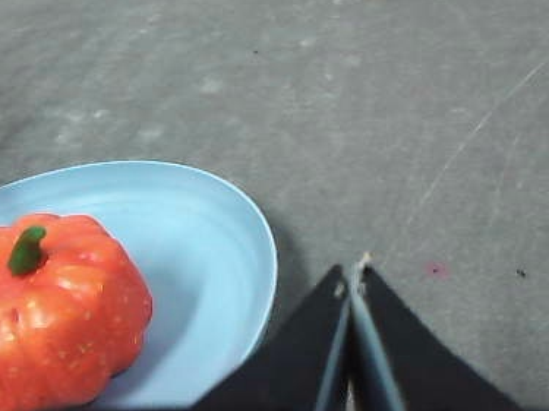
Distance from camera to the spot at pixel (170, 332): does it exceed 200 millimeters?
Yes.
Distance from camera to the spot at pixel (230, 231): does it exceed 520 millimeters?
No.
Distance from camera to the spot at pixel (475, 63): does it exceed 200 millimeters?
Yes.
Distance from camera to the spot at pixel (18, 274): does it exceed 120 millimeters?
Yes.
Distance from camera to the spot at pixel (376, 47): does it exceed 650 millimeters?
No.
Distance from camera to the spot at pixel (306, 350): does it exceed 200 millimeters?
No.
